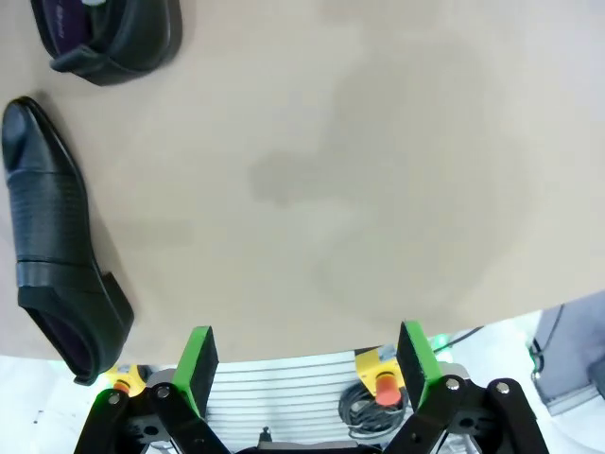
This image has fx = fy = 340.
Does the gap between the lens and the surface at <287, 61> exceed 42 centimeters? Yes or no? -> no
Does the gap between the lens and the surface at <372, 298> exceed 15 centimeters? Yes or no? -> yes
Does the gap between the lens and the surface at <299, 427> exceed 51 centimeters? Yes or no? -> yes
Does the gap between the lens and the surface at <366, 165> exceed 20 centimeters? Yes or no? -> yes
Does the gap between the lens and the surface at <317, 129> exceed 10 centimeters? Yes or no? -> yes
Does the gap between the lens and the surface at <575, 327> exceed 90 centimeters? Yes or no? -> yes
